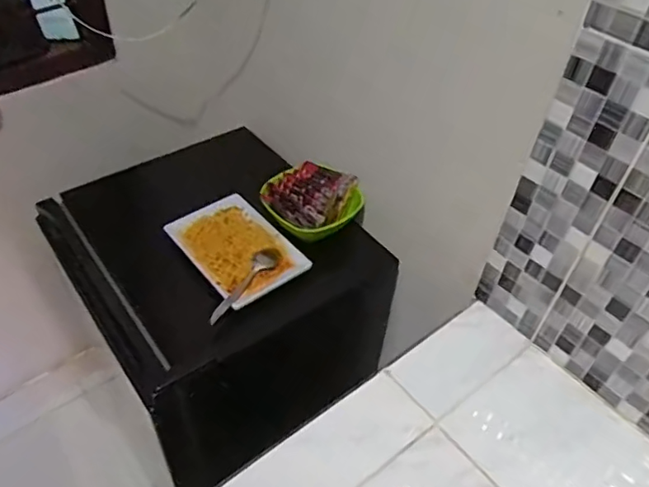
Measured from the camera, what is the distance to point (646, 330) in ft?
2.051

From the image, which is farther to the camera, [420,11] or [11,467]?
[11,467]

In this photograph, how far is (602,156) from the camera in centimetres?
57.8

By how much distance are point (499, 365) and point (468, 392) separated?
0.062 m

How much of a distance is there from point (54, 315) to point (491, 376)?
1239mm

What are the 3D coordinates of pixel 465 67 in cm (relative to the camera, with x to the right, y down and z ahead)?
(26.8, -33.5, 108.6)

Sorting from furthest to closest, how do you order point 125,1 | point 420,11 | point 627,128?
point 125,1 → point 420,11 → point 627,128

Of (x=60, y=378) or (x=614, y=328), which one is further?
(x=60, y=378)

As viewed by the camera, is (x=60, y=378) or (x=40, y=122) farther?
(x=60, y=378)

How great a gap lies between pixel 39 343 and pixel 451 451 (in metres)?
1.244

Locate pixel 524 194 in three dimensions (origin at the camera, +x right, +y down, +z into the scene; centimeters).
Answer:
(23.9, -5.8, 68.1)

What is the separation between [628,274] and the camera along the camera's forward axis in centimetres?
61.0

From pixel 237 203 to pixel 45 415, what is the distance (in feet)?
3.460

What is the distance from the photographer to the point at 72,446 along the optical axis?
165.3 centimetres

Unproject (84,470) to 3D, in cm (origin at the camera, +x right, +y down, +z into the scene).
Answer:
(-74.7, 70.6, 169.9)

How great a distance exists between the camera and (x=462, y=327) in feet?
2.563

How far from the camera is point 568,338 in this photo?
0.715 m

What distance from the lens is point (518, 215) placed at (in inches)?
27.38

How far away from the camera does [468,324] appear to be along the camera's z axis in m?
0.787

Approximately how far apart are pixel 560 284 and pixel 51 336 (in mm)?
1345

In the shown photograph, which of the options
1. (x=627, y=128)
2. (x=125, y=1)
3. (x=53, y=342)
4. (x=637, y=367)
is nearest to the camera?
(x=627, y=128)

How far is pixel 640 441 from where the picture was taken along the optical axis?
67.9 centimetres

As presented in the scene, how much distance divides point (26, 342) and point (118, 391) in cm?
37.1
